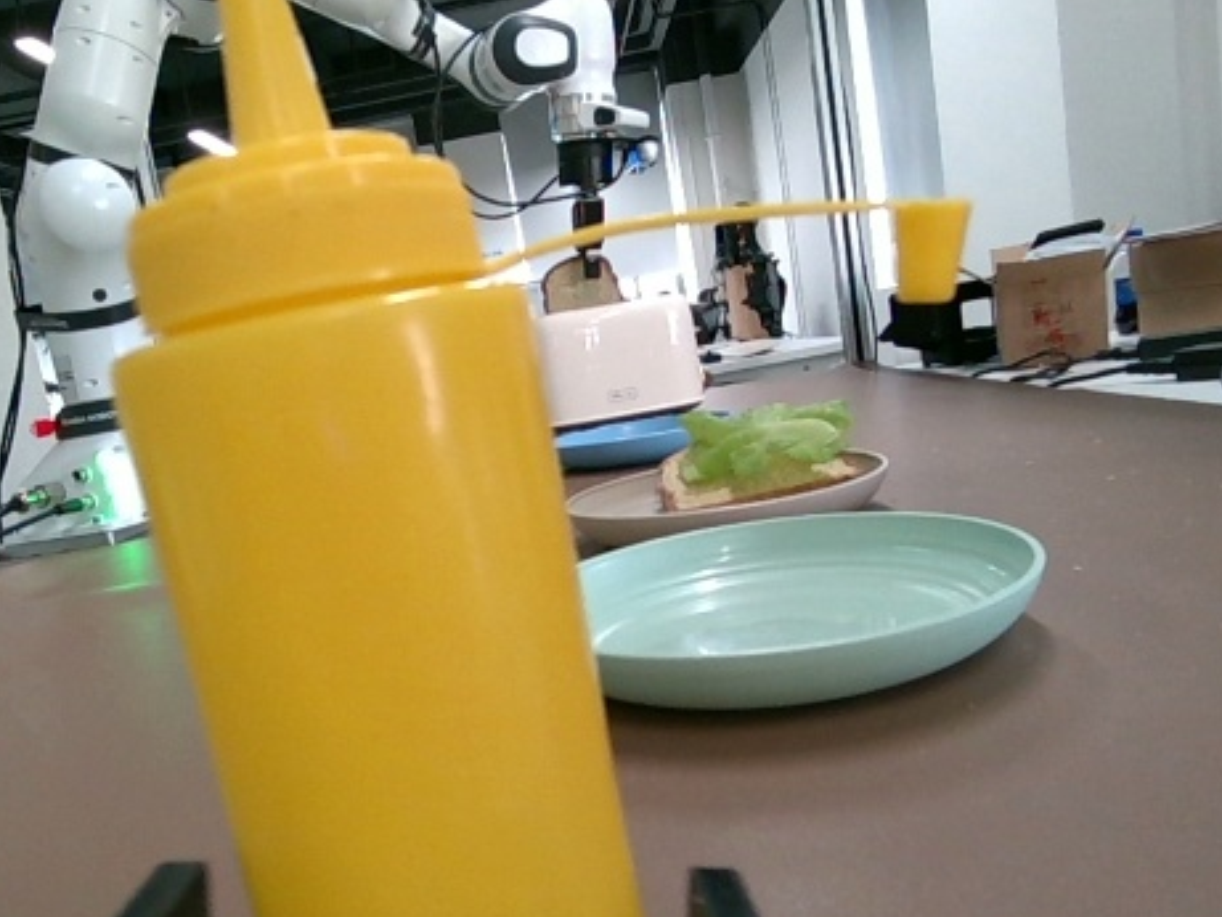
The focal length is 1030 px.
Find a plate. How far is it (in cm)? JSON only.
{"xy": [815, 608], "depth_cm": 41.1}
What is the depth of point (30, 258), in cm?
107.6
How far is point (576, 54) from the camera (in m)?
1.192
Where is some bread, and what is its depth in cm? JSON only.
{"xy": [831, 473], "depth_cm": 59.6}
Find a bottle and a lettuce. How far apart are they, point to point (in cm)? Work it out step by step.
Bottle: at (332, 406), depth: about 9.2 cm
Lettuce: at (762, 449), depth: about 60.7 cm
Difference across the image: about 16.2 cm
Depth difference = 60.7 - 9.2 = 51.5 cm
Total distance = sqrt(difference across the image^2 + depth difference^2) = sqrt(16.2^2 + 51.5^2) = 54.0 cm
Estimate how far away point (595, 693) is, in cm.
11.2
